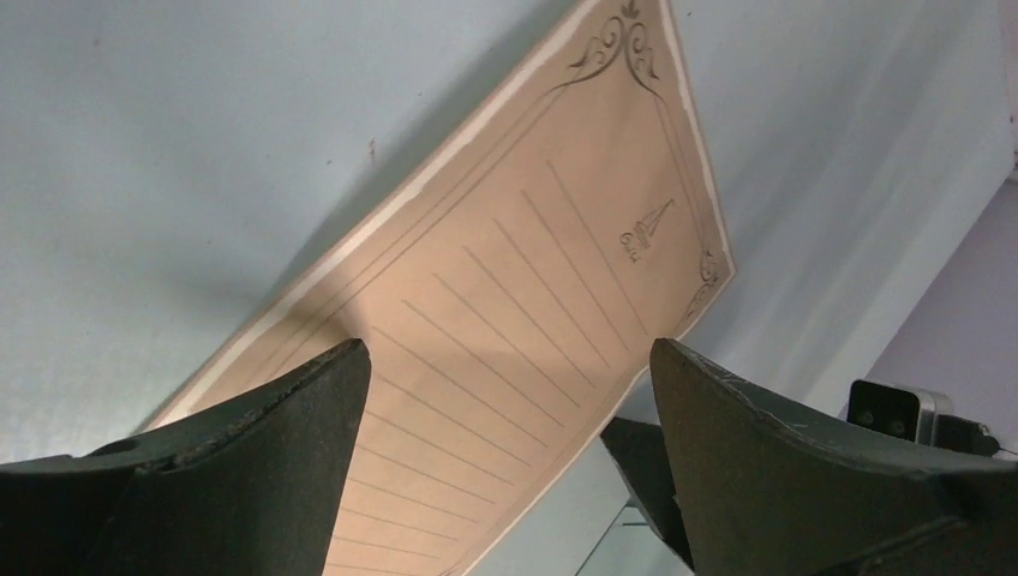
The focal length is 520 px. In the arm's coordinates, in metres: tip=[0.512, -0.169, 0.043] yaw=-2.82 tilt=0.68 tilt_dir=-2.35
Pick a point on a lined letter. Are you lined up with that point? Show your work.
Lined letter: pixel (516, 275)
Where the gripper would land if lowered straight down: (453, 306)
Gap right in the picture ≈ 0.025 m
Gap up in the picture ≈ 0.002 m
Picture right, in the arm's axes = (cos(yaw), sin(yaw)) = (cos(-2.82), sin(-2.82)) = (-0.949, -0.316)
Picture up, in the arm's axes = (-sin(yaw), cos(yaw)) = (0.316, -0.949)
Move = gap right × picture right + gap up × picture up = 0.025 × (-0.949, -0.316) + 0.002 × (0.316, -0.949) = (-0.023, -0.010) m
Target = tip + move = (0.512, -0.169) + (-0.023, -0.010) = (0.489, -0.179) m
Length of the move = √((-0.023)² + (-0.010)²) = 0.025 m
Lined up (within 0.02 m)? 0.025 ≥ 0.02, so no
